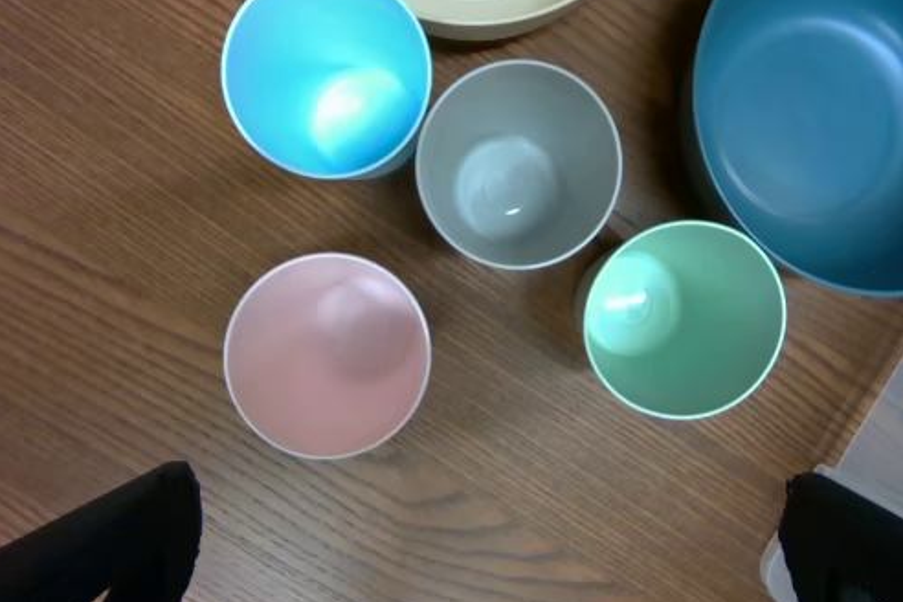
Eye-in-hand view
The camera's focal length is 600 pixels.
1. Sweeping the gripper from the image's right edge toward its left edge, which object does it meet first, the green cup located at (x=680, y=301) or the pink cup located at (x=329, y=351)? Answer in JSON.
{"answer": "the green cup"}
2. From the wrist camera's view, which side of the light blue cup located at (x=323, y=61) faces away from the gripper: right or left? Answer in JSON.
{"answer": "left"}
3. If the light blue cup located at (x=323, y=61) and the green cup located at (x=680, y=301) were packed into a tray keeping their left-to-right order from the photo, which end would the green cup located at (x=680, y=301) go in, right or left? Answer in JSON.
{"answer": "right"}
